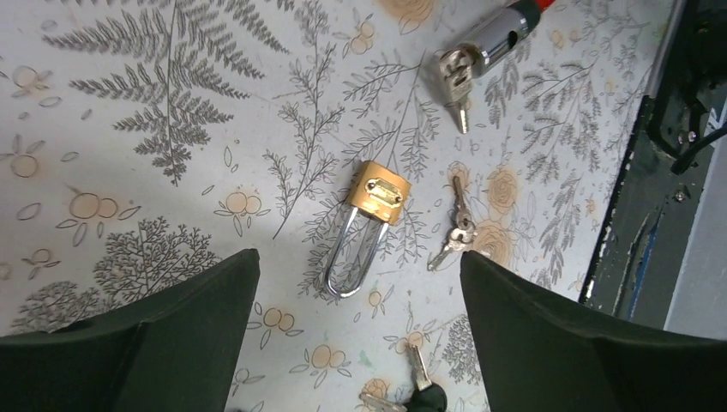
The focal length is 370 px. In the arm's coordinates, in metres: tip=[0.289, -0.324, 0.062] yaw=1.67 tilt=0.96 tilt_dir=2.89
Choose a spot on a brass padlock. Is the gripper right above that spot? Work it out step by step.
Brass padlock: at (380, 192)
Where the gripper would land: (318, 245)
Offset right in the picture: about 0.030 m
Offset up in the picture: about 0.028 m
Picture right, in the arm's axes = (cos(yaw), sin(yaw)) = (cos(1.67), sin(1.67)) = (-0.099, 0.995)
Picture up, in the arm's axes = (-sin(yaw), cos(yaw)) = (-0.995, -0.099)
Move = offset right * picture right + offset up * picture up = 0.030 * (-0.099, 0.995) + 0.028 * (-0.995, -0.099) = (-0.031, 0.027) m
Target = tip + move = (0.289, -0.324) + (-0.031, 0.027) = (0.258, -0.297) m
Length of the move = sqrt((-0.031)^2 + 0.027^2) = 0.041 m
Lined up (within 0.02 m)? 0.041 >= 0.02, so no
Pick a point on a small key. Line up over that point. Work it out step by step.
Small key: at (460, 236)
Where the gripper would land: (318, 245)
Offset right in the picture: about 0.095 m
Offset up in the picture: about 0.002 m
Picture right, in the arm's axes = (cos(yaw), sin(yaw)) = (cos(1.67), sin(1.67)) = (-0.099, 0.995)
Picture up, in the arm's axes = (-sin(yaw), cos(yaw)) = (-0.995, -0.099)
Move = offset right * picture right + offset up * picture up = 0.095 * (-0.099, 0.995) + 0.002 * (-0.995, -0.099) = (-0.011, 0.094) m
Target = tip + move = (0.289, -0.324) + (-0.011, 0.094) = (0.278, -0.230) m
Length of the move = sqrt((-0.011)^2 + 0.094^2) = 0.095 m
Already lined up (within 0.02 m)? 0.095 >= 0.02, so no
